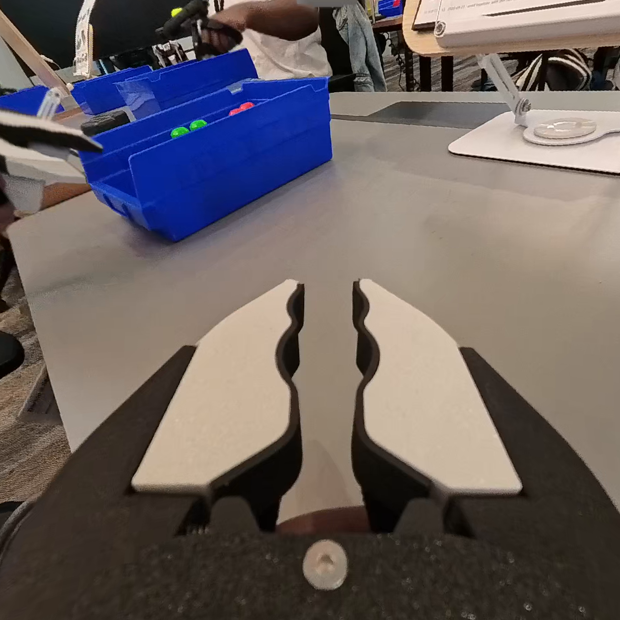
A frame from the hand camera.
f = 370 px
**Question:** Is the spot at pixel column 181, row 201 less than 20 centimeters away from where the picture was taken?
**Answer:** no

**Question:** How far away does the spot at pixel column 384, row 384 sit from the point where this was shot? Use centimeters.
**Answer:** ~8.2 centimeters

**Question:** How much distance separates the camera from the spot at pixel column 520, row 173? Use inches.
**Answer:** ~14.9 inches

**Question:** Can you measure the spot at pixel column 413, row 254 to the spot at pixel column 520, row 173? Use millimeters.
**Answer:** ~178 millimeters

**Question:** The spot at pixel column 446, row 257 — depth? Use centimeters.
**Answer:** ~29.7 centimeters

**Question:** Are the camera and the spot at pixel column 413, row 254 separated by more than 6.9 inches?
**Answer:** yes

